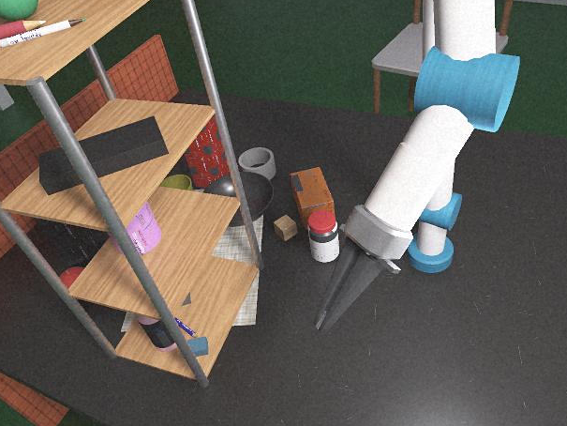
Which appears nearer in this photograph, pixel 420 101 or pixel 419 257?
pixel 420 101

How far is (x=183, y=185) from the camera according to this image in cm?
114.9

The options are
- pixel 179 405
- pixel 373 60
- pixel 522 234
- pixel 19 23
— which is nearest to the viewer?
pixel 19 23

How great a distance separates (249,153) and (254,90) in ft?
5.533

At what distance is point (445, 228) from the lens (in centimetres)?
84.3

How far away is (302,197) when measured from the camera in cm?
103.9

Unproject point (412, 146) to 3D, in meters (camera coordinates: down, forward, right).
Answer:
(-0.063, 0.446, 0.124)

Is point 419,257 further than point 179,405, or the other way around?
point 419,257

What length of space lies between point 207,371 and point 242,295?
6.74 inches

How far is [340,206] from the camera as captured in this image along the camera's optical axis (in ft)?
3.631

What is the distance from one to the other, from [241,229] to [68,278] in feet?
1.265

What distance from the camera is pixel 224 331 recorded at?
896mm

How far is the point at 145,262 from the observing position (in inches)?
30.83

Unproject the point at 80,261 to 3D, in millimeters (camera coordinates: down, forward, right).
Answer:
(114, 1091, -480)

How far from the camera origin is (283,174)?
4.004 feet

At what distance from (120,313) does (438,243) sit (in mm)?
663

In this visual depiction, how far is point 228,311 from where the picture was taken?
92.9cm

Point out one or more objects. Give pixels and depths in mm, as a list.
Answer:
- jar (323, 235): 930 mm
- box (104, 154): 630 mm
